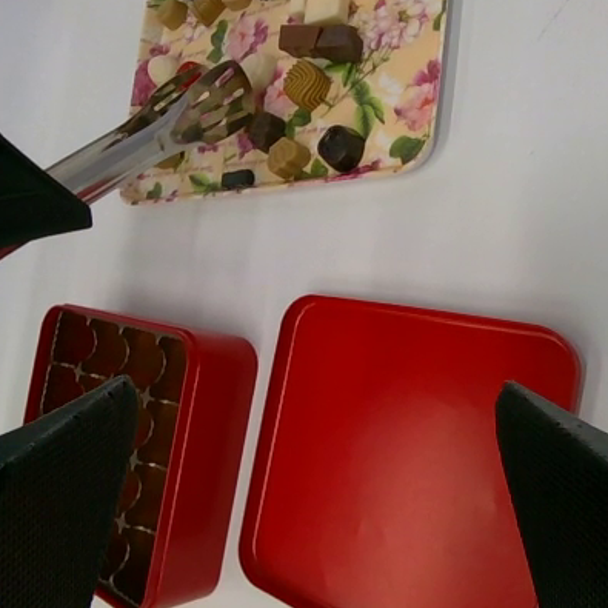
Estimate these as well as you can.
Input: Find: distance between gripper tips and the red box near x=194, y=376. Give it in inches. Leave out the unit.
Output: 9.2
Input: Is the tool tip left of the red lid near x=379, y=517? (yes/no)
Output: Yes
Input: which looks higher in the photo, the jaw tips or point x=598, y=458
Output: The jaw tips
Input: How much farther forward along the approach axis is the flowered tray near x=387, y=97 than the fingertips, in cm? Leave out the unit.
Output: 26.3
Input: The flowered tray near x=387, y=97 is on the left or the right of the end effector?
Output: right
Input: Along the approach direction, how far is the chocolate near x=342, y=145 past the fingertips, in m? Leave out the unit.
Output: 0.241
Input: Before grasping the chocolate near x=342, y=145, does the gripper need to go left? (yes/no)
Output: No
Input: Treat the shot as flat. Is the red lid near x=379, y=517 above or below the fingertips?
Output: Below
